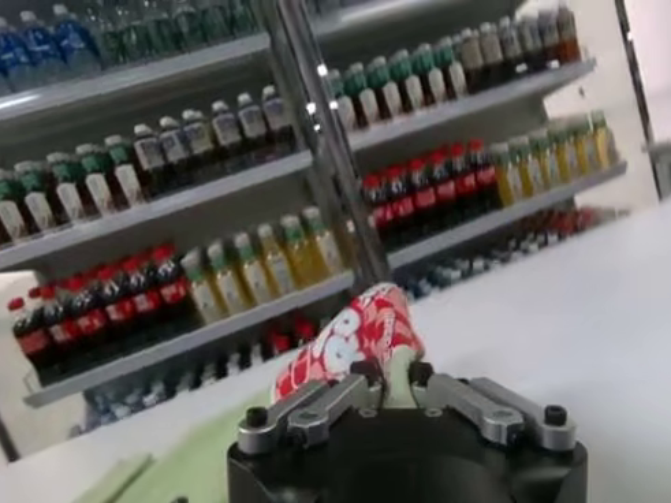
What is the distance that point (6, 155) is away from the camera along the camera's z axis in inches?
56.26

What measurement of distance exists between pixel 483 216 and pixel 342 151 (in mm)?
485

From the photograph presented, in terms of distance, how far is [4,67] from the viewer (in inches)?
46.34

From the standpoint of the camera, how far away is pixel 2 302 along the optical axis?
159.1cm

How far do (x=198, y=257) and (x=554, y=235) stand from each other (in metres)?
1.088

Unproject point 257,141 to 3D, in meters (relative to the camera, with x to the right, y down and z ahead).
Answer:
(-0.214, -0.304, 1.271)

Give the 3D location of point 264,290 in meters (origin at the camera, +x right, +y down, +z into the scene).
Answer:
(-0.194, 0.108, 1.258)

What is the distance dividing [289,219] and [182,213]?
16.23 inches

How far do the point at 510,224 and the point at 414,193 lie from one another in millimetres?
482

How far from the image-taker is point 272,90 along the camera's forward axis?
1255 millimetres

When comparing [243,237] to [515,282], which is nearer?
[515,282]

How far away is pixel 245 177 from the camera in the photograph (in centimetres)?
122.2

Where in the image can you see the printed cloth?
(357,339)

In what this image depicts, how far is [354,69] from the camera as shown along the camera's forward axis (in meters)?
1.303

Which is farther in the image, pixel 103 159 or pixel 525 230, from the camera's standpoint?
pixel 525 230

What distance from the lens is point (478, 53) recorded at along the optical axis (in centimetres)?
135.6

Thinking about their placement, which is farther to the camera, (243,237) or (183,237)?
(183,237)

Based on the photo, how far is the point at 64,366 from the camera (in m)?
1.196
